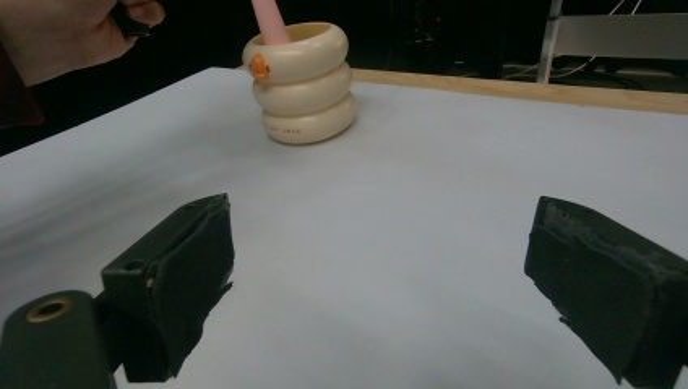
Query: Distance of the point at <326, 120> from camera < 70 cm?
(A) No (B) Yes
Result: B
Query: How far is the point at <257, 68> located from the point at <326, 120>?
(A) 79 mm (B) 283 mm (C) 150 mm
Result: A
